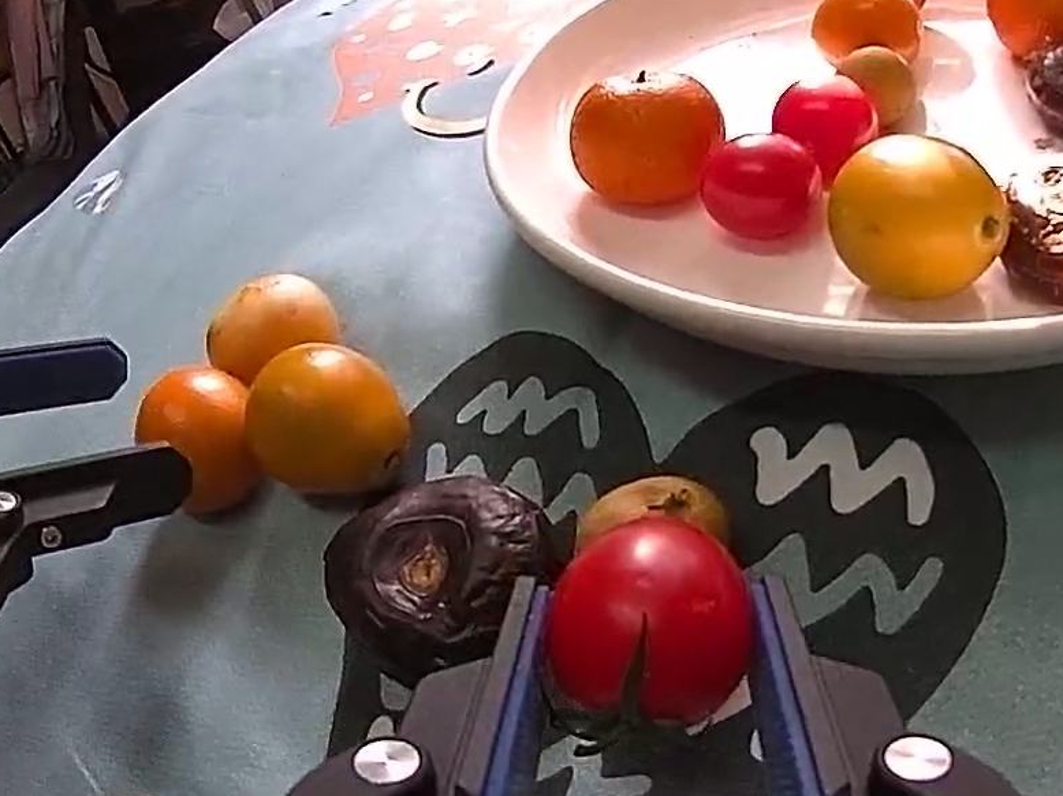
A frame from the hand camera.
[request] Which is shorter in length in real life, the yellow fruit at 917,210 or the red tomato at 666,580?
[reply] the red tomato
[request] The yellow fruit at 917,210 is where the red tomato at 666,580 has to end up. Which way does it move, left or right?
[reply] right
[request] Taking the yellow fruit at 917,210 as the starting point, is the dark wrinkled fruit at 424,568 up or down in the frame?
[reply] down
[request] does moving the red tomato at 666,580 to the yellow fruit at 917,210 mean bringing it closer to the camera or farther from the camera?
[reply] farther
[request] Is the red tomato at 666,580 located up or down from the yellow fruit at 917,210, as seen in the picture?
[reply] down
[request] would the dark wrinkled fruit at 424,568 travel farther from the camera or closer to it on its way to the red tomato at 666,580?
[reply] closer
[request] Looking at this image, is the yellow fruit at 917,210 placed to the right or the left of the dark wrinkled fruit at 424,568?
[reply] right
